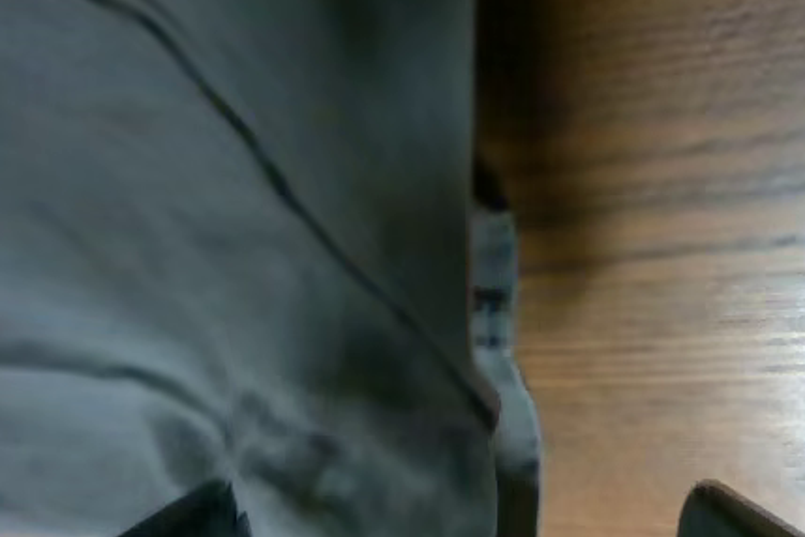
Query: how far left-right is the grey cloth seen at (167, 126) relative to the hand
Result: It comes to 5.9cm left.
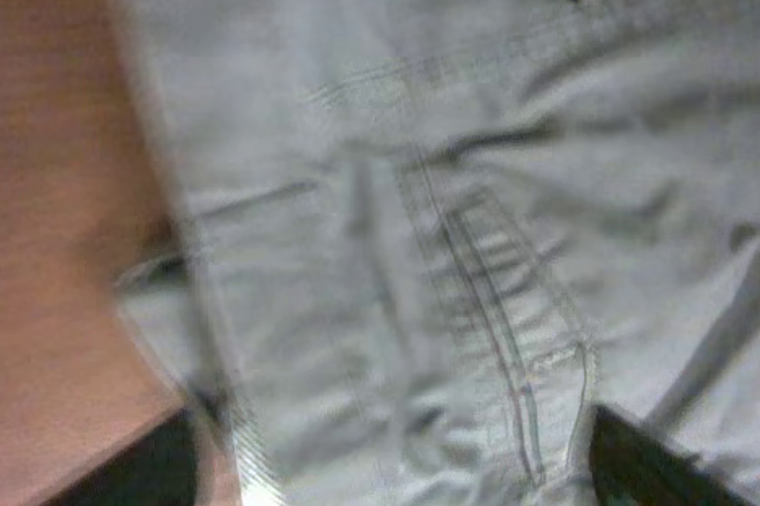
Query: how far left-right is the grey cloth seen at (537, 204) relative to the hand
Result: It comes to 6.6cm right.
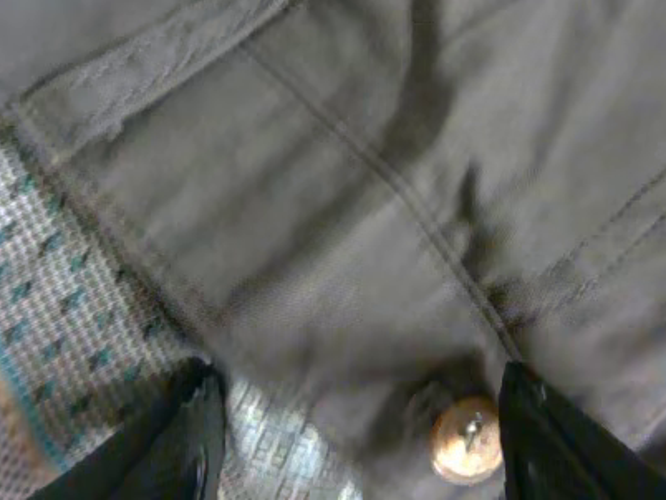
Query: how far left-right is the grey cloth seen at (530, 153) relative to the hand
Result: It comes to 3.8cm right.
